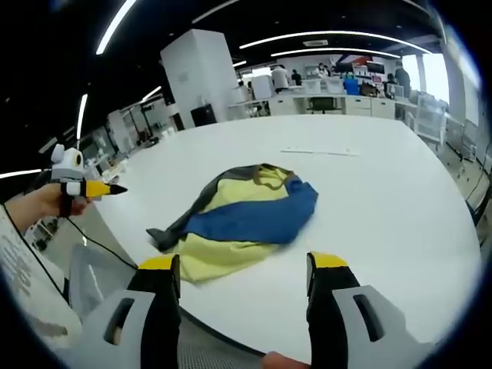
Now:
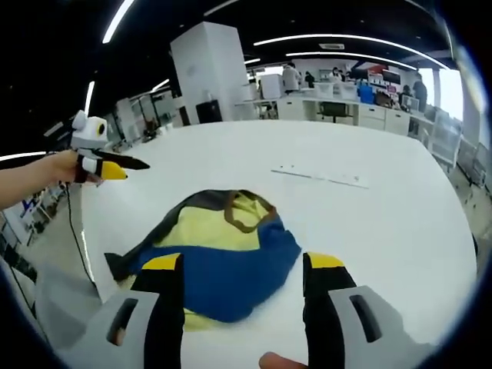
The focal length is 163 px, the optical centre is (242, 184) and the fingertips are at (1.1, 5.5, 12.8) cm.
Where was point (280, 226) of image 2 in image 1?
[299, 181]
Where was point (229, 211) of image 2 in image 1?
[257, 179]
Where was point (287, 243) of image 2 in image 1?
[307, 189]
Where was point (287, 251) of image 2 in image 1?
[308, 194]
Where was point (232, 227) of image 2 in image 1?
[263, 187]
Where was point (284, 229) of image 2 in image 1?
[302, 182]
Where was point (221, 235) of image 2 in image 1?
[256, 192]
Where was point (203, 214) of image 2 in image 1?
[237, 182]
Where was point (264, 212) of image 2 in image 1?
[284, 176]
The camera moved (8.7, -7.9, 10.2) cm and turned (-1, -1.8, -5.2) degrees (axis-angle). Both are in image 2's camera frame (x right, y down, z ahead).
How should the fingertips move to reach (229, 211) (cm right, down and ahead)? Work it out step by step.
Same point in image 1: (257, 179)
Lens distortion: small
Corrected for the turn = (257, 179) rotated by (1, 1.8, 5.2) degrees = (263, 178)
Shift in x = 263 − 229 = 34 px
Pixels from centre = 263 − 242 = 21 px
Depth = (focal length × move right − pixels from centre × move ahead) ÷ shift = (163 × 8.7 − 21 × 10.2) ÷ 34 = (1418.1 − 214.2) ÷ 34 = 1203.9 ÷ 34 = 35.4 cm
Right of the camera ≈ -3.0 cm
Down from the camera ≈ 6.0 cm
Offset = (right, down, depth) − fingertips = (-3.0, 6.0, 35.4) − (1.1, 5.5, 12.8) = (-4.1, 0.5, 22.6) cm
Is that point where the fingertips would close? no
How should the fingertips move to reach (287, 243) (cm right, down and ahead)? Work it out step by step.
Same point in image 1: (307, 189)
Lens distortion: too large to triangulate
Depth by eye ≈ 25.6 cm
Right of the camera ≈ 7.6 cm
Down from the camera ≈ 9.9 cm
Offset = (right, down, depth) − fingertips = (7.6, 9.9, 25.6) − (1.1, 5.5, 12.8) = (6.5, 4.4, 12.8) cm
Is that point where the fingertips would close? no
